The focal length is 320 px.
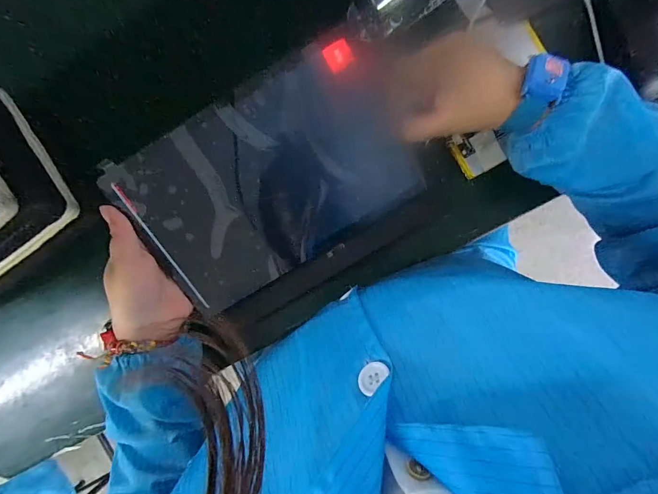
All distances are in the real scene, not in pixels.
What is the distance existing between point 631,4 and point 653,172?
182 millimetres

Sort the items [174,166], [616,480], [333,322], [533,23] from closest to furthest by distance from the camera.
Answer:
[616,480] → [333,322] → [174,166] → [533,23]

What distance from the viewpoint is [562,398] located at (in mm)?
156

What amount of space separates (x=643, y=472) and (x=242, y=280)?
0.275 m

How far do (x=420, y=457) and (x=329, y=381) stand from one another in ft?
0.214

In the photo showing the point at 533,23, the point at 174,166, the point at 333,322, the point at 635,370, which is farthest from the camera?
the point at 533,23

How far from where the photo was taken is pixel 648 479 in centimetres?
12.3

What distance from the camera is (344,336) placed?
220 mm

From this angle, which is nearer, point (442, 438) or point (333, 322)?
point (442, 438)

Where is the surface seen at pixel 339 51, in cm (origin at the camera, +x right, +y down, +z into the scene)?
(0.8, -15.6, 25.9)

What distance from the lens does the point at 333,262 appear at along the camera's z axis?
317mm

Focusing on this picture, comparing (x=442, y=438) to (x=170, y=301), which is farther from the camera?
(x=170, y=301)

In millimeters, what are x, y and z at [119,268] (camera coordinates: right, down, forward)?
(-171, 18, 262)

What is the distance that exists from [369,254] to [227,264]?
136 mm

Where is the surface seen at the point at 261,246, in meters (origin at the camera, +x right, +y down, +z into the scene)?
(-0.063, -0.001, 0.296)

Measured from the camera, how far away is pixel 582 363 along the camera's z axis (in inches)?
6.34

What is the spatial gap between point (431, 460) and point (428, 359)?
0.052 metres

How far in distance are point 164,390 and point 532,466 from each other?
27.9 centimetres

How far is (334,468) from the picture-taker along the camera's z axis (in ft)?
0.493

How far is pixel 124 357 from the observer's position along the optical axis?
0.884ft

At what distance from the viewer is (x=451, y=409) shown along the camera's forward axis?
0.169m

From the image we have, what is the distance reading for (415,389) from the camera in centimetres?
18.0

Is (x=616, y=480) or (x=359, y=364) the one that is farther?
(x=359, y=364)
